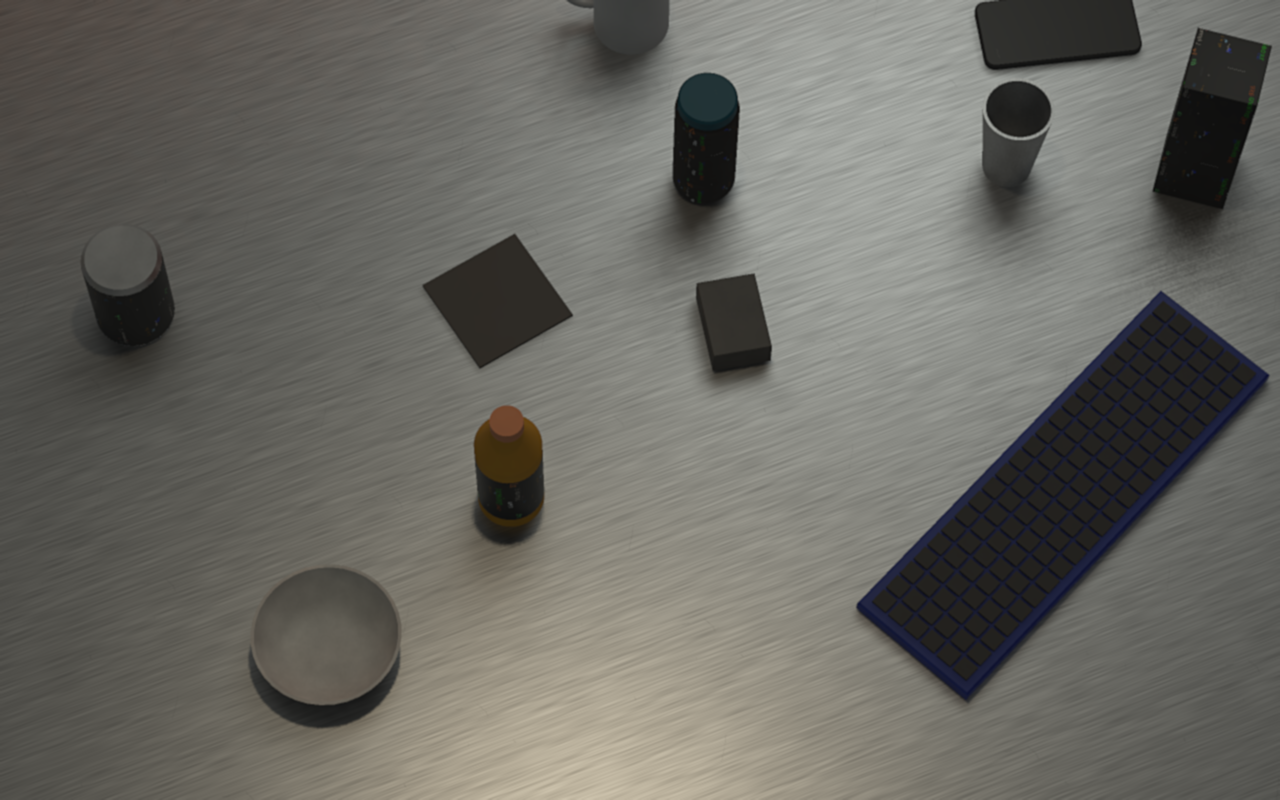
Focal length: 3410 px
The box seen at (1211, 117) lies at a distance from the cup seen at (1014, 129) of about 0.21 meters.
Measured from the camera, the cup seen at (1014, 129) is 3.26 meters away.
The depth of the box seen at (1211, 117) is 3.12 meters.
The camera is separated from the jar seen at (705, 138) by 3.14 meters.
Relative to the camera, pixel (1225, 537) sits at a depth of 3.11 meters.
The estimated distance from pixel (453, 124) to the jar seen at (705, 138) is 0.29 meters.
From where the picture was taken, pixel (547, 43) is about 3.33 meters away.
